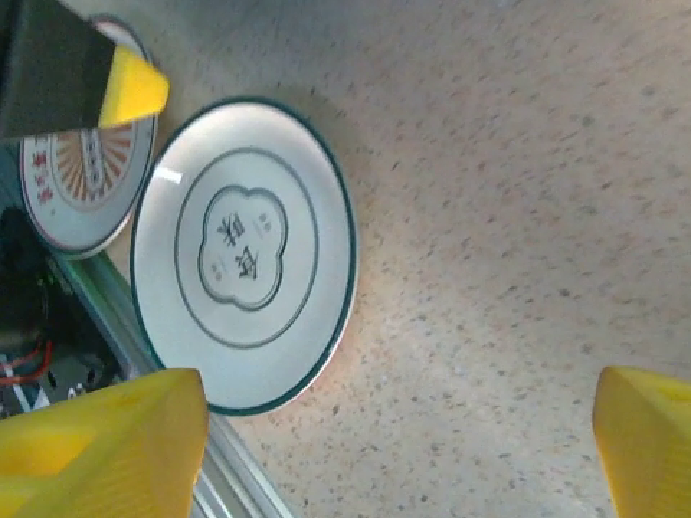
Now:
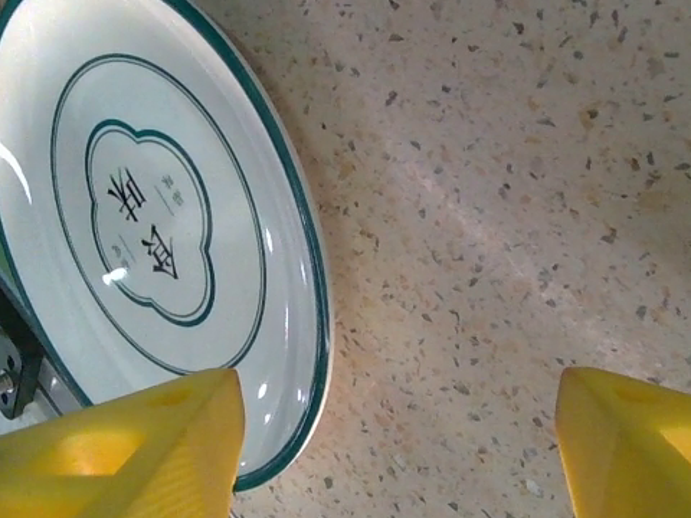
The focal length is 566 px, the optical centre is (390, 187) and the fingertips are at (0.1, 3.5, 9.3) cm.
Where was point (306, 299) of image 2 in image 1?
[340, 275]
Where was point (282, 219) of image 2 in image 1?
[336, 232]
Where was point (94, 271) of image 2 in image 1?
[191, 284]
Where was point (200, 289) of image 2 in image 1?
[270, 285]
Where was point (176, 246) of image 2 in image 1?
[260, 257]
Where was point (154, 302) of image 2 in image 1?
[234, 299]
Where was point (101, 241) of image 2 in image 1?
[203, 262]
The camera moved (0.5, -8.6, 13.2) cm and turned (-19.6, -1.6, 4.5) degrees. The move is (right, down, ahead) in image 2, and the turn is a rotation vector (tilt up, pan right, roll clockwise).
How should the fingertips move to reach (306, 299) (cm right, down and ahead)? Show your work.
Same point in image 1: (340, 275)
Lens distortion: small
Corrected for the turn = (340, 275) rotated by (19.6, 1.6, -4.5) degrees = (355, 83)
Parallax in y = 83 − 299 = -216 px
Pixels from centre = 83 − 187 = -104 px
Depth = (focal length × move down − pixels from centre × move ahead) / parallax = (566 × (-8.6) − (-104) × 13.2) / (-216) = (-4867.6 − (-1372.8)) / (-216) = -3494.8 / (-216) = 16.2 cm
Right of the camera = (x − centre x) × depth / focal length = (306 − 390) × 16.2 / 566 = -2.4 cm
Down from the camera = (y − centre y) × depth / focal length = (299 − 187) × 16.2 / 566 = 3.2 cm
Offset = (right, down, depth) − fingertips = (-2.4, 3.2, 16.2) − (0.1, 3.5, 9.3) = (-2.5, -0.3, 6.9) cm
Would the fingertips close on that exact spot? no
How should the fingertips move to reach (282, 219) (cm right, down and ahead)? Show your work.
Same point in image 1: (336, 232)
Lens distortion: small
Corrected for the turn = (336, 232) rotated by (19.6, 1.6, -4.5) degrees = (347, 39)
Parallax in y = 39 − 219 = -180 px
Pixels from centre = 39 − 187 = -148 px
Depth = (focal length × move down − pixels from centre × move ahead) / parallax = (566 × (-8.6) − (-148) × 13.2) / (-180) = (-4867.6 − (-1953.6)) / (-180) = -2914 / (-180) = 16.2 cm
Right of the camera = (x − centre x) × depth / focal length = (282 − 390) × 16.2 / 566 = -3.1 cm
Down from the camera = (y − centre y) × depth / focal length = (219 − 187) × 16.2 / 566 = 0.9 cm
Offset = (right, down, depth) − fingertips = (-3.1, 0.9, 16.2) − (0.1, 3.5, 9.3) = (-3.2, -2.6, 6.9) cm
Would the fingertips close on that exact spot? no
